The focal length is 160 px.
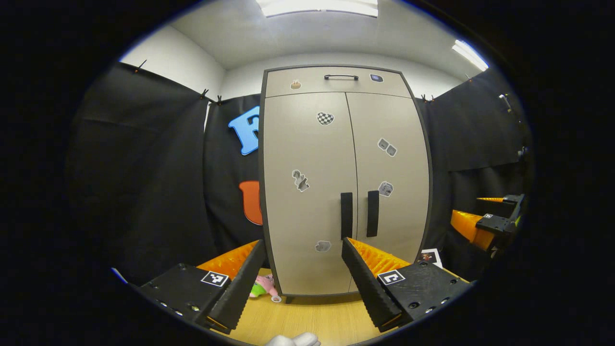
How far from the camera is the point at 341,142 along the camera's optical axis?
0.406 meters

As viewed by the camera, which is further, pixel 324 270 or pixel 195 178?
pixel 195 178

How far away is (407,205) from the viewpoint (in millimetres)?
385

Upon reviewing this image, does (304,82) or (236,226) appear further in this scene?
(236,226)

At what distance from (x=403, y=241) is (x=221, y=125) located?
121.7 cm

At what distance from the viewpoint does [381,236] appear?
40.4cm

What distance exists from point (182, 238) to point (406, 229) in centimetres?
102.4

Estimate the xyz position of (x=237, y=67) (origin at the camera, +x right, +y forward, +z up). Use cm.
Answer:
(-86.3, 133.8, 157.3)

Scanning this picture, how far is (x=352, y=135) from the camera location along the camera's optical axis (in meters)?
0.408

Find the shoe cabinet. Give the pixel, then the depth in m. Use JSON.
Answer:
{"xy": [343, 182], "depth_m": 0.405}

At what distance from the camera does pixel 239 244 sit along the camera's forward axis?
87.5 centimetres

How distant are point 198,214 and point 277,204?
0.665m

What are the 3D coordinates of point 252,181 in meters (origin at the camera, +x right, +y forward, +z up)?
(-0.321, 0.894, -0.037)

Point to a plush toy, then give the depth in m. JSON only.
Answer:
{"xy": [263, 286], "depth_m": 0.543}

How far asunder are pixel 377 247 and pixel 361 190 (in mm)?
227

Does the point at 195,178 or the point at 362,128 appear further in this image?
the point at 195,178

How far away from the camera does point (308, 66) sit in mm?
417

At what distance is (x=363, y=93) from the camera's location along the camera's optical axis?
0.402m

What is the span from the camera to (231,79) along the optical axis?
132.9 centimetres
